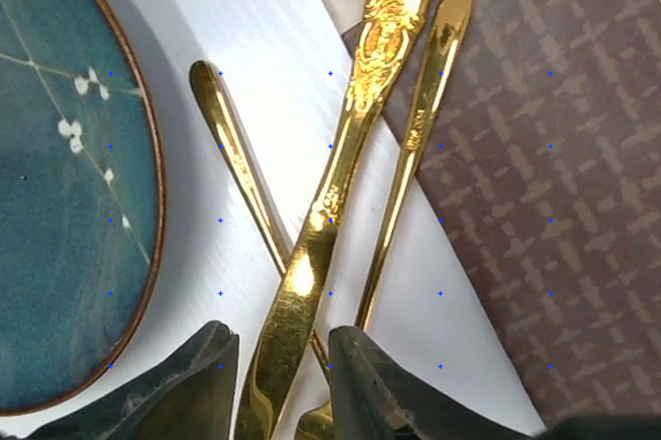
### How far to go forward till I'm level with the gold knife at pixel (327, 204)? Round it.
around 6 centimeters

